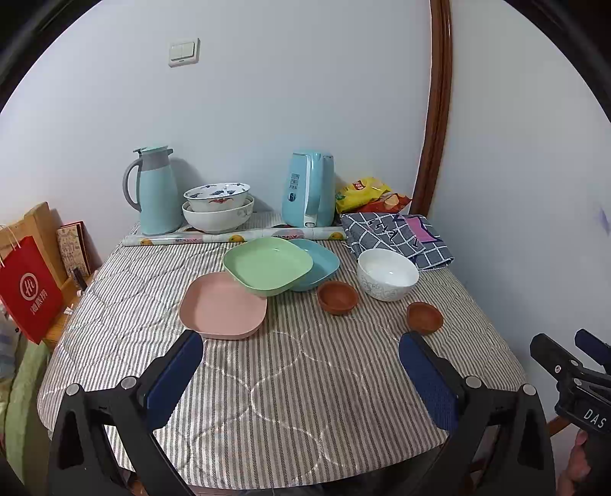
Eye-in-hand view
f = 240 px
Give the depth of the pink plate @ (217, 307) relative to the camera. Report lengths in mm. I'd say 380 mm.
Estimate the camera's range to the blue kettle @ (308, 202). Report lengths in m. It's 0.528 m away.
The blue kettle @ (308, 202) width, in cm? The blue kettle @ (308, 202): about 13.0 cm.
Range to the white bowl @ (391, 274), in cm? 45.8 cm.
